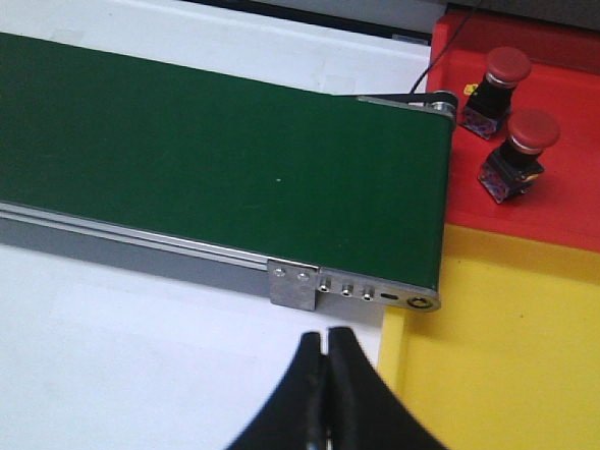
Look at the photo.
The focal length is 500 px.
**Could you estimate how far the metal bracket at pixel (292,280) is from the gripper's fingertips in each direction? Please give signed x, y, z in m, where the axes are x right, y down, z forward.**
(-0.023, 0.000, 0.218)

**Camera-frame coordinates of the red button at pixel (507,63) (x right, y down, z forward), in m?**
(0.151, -0.138, 0.412)

